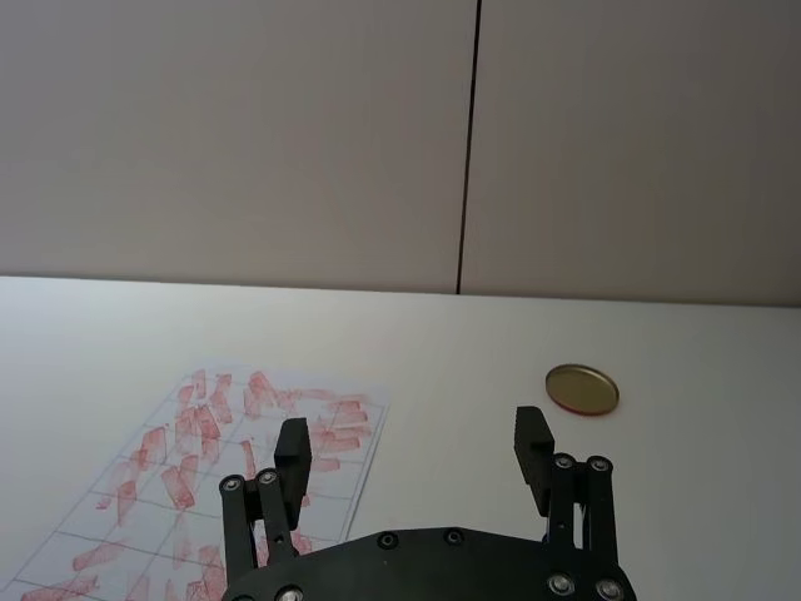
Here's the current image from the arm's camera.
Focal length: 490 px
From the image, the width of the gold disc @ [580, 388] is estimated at 6.4 centimeters.
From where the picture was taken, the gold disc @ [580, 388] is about 44.9 centimeters away.
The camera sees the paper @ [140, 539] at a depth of 33.0 centimeters.
